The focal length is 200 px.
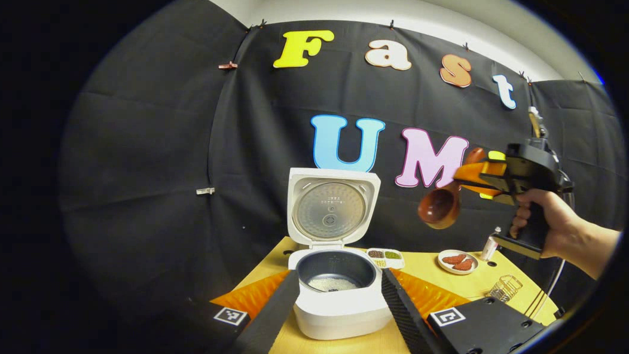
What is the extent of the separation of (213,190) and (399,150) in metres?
0.904

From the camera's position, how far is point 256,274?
55.1 centimetres

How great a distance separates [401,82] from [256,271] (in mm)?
1075

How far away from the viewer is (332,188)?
46.7 cm

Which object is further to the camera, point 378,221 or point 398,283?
point 378,221

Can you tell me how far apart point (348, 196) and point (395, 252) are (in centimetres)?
48.0

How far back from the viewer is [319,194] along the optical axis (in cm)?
46.9

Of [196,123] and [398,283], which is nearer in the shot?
[398,283]

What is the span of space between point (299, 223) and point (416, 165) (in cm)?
59.7

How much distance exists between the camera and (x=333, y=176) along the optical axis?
44.6 cm

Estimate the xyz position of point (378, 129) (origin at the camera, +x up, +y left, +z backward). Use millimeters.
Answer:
(238, -271, -773)

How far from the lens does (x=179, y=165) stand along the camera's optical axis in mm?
683

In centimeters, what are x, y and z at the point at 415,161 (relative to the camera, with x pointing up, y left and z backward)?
(8.5, -44.4, -76.3)

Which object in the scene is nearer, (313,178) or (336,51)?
(313,178)

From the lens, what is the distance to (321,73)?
77.6 centimetres

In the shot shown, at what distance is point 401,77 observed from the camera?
28.39 inches

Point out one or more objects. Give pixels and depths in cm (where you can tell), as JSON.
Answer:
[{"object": "dark inner pot", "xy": [332, 283], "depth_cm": 48.1}, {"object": "wooden spoon", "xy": [440, 206]}, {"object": "small compartment dish", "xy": [385, 256], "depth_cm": 69.8}, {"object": "white rice cooker", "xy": [342, 316], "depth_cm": 24.5}, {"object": "little bottle", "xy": [489, 246], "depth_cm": 54.0}, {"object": "wire chopstick holder", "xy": [504, 287]}]

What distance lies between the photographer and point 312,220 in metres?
0.501
